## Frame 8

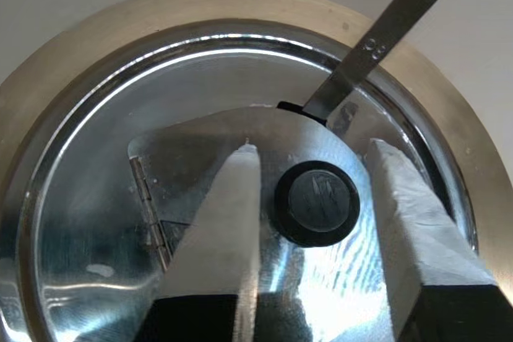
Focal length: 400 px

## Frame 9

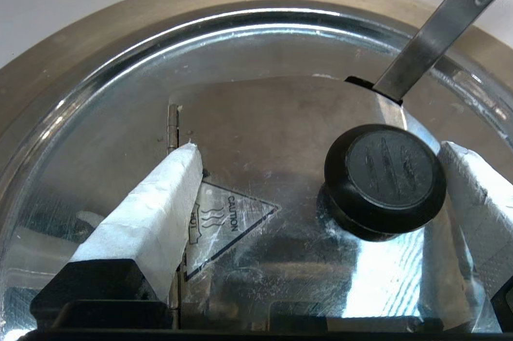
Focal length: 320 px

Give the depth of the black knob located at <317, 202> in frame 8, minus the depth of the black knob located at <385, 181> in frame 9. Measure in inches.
3.6 in
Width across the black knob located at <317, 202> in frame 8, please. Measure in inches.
about 1.7 in
